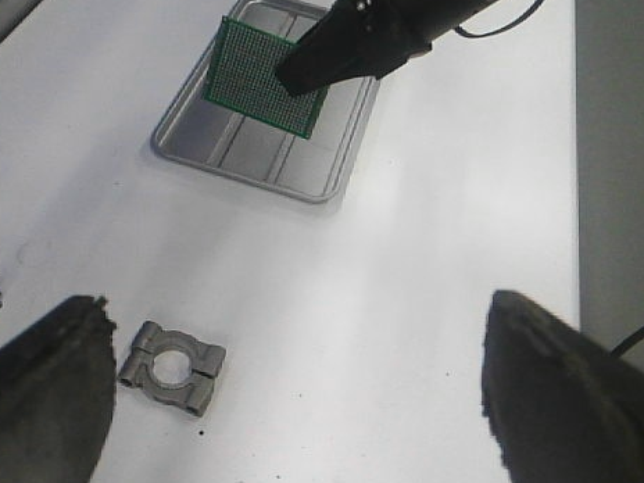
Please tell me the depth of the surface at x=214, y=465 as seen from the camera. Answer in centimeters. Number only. 37.8
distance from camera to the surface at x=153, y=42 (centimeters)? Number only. 58.2
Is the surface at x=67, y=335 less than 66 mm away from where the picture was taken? no
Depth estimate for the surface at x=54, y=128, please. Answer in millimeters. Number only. 502
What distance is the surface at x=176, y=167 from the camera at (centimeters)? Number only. 50.0
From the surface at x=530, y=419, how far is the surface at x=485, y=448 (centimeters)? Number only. 33.3
